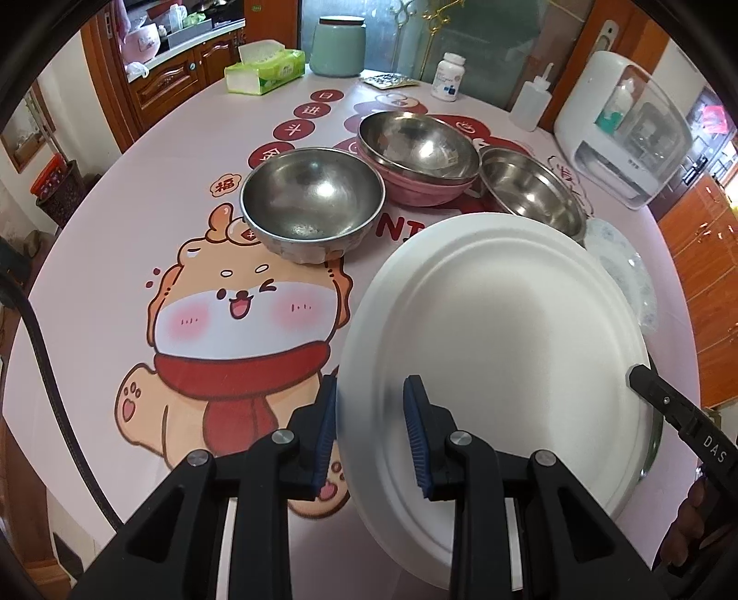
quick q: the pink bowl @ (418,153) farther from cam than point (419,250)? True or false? True.
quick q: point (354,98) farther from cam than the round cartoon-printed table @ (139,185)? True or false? True.
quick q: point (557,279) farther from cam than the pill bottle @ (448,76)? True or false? False.
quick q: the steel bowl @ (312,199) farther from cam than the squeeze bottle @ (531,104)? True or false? False.
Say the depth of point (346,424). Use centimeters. Roughly 10.9 centimeters.
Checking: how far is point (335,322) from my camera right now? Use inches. Roughly 8.5 inches.
